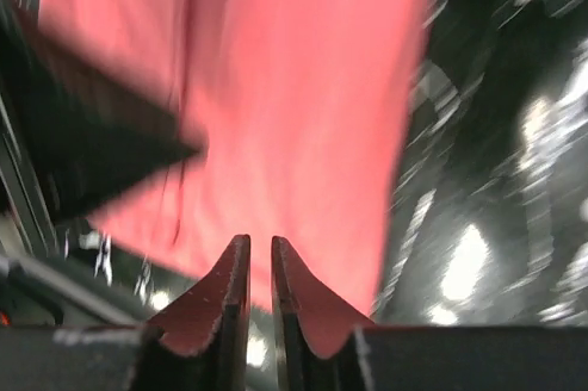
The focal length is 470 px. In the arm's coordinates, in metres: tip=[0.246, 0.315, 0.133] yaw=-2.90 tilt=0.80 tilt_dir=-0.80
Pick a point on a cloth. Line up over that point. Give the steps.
Cloth: pixel (266, 14)
Where the gripper would land: (362, 183)
Offset right in the picture: about -0.056 m
Offset up in the picture: about 0.090 m
Picture right, in the arm's axes = (cos(yaw), sin(yaw)) = (cos(-2.90), sin(-2.90)) = (-0.971, -0.239)
Picture up, in the arm's axes = (-sin(yaw), cos(yaw)) = (0.239, -0.971)
Move = offset right * picture right + offset up * picture up = -0.056 * (-0.971, -0.239) + 0.090 * (0.239, -0.971) = (0.076, -0.074) m
New position = tip + move = (0.246, 0.315) + (0.076, -0.074) = (0.322, 0.241) m
Distance to move = sqrt(0.076^2 + (-0.074)^2) = 0.106 m
Lined up already (within 0.02 m)? 0.106 >= 0.02, so no
